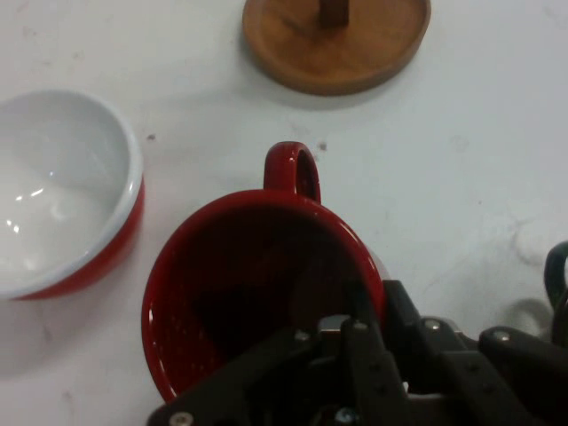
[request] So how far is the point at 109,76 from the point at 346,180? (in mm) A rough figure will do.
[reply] 223
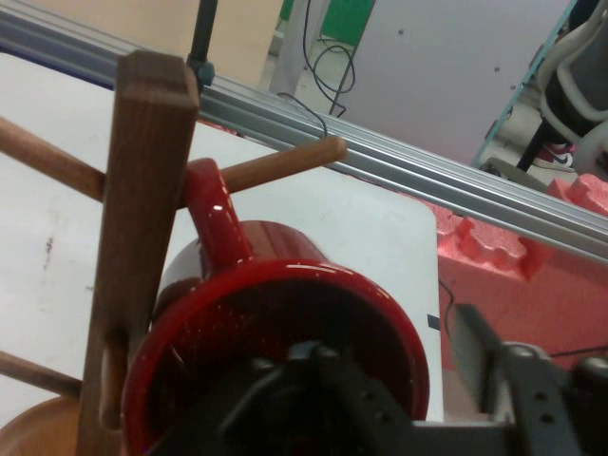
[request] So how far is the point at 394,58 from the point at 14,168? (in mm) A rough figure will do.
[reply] 683
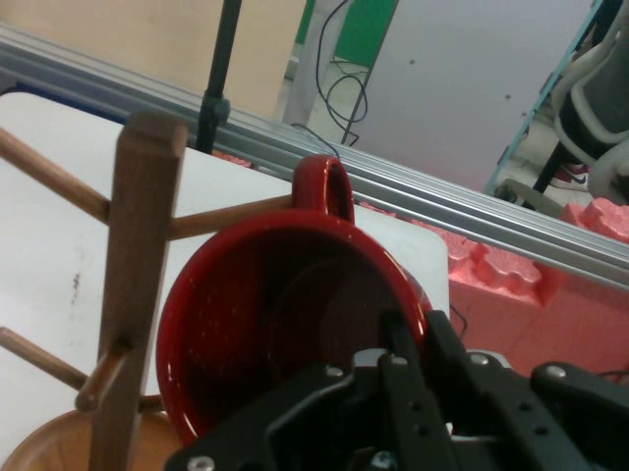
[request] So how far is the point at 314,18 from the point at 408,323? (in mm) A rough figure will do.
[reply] 940
